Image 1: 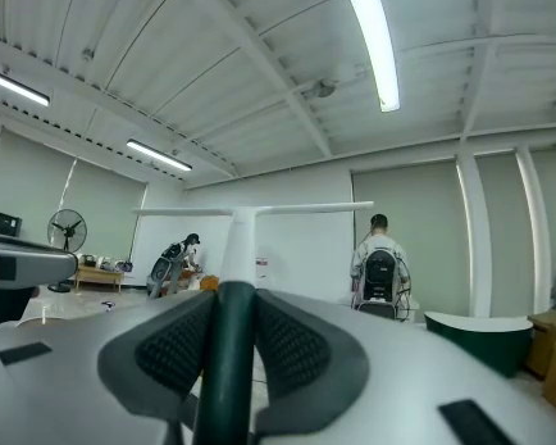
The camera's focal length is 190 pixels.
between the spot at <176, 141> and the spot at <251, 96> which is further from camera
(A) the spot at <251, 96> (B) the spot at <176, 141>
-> (B) the spot at <176, 141>
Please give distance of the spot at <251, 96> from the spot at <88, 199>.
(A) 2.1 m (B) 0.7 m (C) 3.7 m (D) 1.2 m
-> (C) 3.7 m
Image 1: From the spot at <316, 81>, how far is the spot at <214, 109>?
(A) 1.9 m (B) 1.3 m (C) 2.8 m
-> (B) 1.3 m
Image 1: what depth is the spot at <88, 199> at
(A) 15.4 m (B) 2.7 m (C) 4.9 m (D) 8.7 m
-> (B) 2.7 m
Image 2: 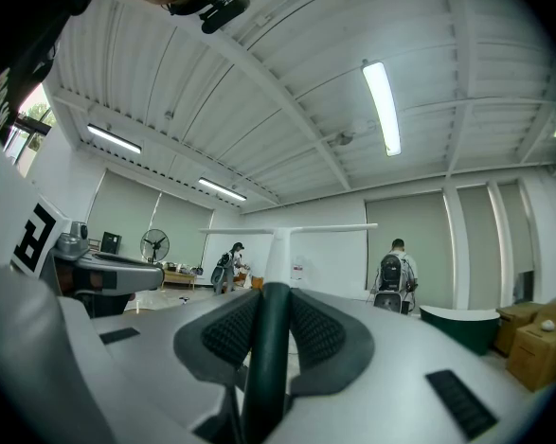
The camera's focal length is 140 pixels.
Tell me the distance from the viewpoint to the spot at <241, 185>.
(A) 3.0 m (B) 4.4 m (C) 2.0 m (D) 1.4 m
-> (A) 3.0 m
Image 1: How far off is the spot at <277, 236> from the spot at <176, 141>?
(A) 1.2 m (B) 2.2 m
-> (B) 2.2 m
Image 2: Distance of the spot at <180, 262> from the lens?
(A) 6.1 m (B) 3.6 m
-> (B) 3.6 m
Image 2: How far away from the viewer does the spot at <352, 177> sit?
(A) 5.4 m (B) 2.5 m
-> (B) 2.5 m
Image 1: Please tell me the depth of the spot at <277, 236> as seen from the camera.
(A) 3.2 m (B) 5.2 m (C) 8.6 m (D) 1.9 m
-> (A) 3.2 m
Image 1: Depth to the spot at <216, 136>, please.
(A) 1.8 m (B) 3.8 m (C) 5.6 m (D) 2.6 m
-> (D) 2.6 m
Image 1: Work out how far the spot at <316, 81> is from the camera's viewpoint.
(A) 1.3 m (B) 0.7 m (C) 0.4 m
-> (A) 1.3 m
